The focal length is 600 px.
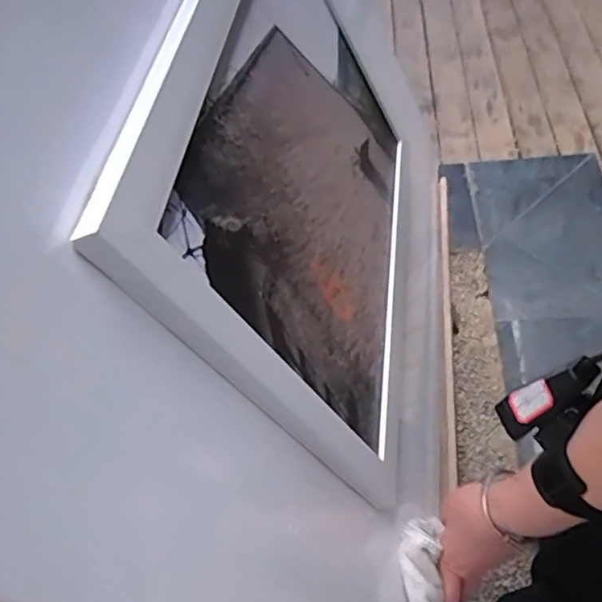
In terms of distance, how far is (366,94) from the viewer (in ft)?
2.164

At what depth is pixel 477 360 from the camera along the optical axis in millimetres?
1105

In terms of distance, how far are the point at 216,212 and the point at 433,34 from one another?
1.911 m

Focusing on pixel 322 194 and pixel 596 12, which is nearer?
pixel 322 194

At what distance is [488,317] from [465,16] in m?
1.342

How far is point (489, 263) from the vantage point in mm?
1265

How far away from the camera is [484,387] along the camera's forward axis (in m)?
1.058

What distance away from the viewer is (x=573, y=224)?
1.295 metres

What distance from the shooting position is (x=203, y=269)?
13.11 inches

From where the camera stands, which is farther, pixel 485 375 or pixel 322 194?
pixel 485 375

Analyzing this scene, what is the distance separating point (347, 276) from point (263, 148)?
0.128 m

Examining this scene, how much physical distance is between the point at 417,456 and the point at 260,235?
33.8cm

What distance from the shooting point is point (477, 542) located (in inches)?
17.33

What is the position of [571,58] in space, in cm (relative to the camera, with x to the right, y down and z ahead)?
(80.3, -70.6, 182.8)

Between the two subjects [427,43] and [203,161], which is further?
[427,43]

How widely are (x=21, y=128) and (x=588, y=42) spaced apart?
194.5 centimetres

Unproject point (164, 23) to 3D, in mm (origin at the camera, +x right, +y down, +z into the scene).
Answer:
(-84, -171, 416)

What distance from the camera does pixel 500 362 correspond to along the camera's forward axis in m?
1.081

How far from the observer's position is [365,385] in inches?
18.91

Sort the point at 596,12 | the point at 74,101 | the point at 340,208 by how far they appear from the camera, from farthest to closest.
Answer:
the point at 596,12 > the point at 340,208 > the point at 74,101

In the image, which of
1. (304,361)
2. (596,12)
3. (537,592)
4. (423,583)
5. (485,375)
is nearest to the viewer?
(304,361)

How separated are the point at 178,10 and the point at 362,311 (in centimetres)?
25.1

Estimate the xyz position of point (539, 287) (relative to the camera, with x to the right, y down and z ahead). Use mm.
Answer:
(483, -25, 1193)
